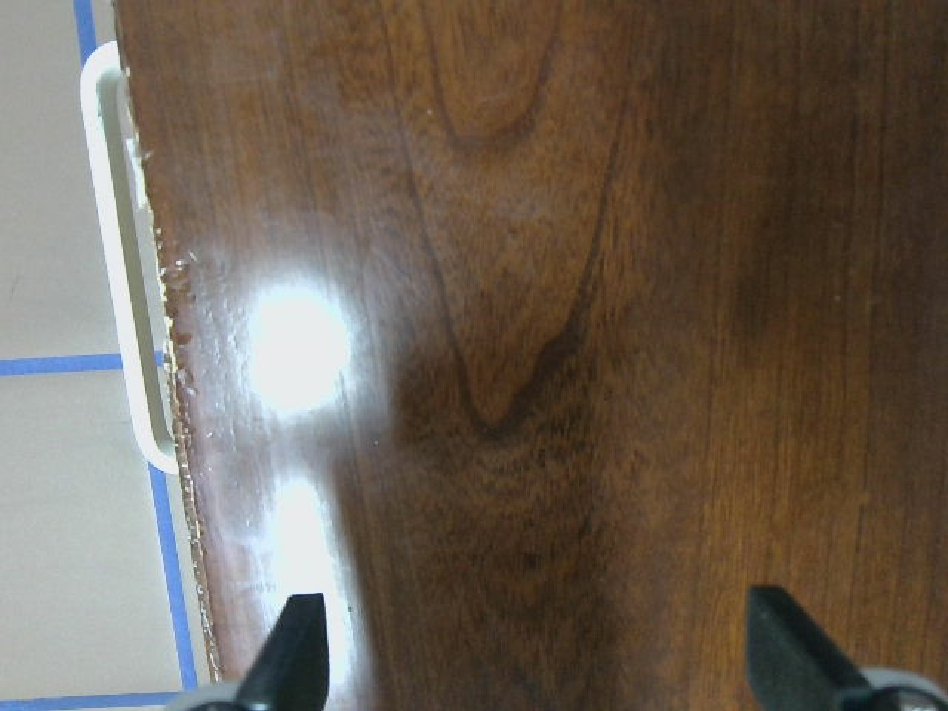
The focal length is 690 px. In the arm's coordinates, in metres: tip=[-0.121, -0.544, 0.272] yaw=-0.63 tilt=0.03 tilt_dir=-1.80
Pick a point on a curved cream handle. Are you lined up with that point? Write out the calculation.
Curved cream handle: at (104, 77)
Going straight down, the gripper lands at: (514, 503)
Offset right in the picture ≈ -0.146 m
Offset up in the picture ≈ 0.151 m
Picture right, in the arm's axes = (cos(yaw), sin(yaw)) = (cos(-0.63), sin(-0.63)) = (0.808, -0.589)
Picture up, in the arm's axes = (-sin(yaw), cos(yaw)) = (0.589, 0.808)
Move = offset right · picture right + offset up · picture up = -0.146 · (0.808, -0.589) + 0.151 · (0.589, 0.808) = (-0.029, 0.208) m
Target = tip + move = (-0.121, -0.544) + (-0.029, 0.208) = (-0.150, -0.336) m
Distance to move = √((-0.029)² + 0.208²) = 0.210 m
Lined up (within 0.02 m)? 0.210 ≥ 0.02, so no
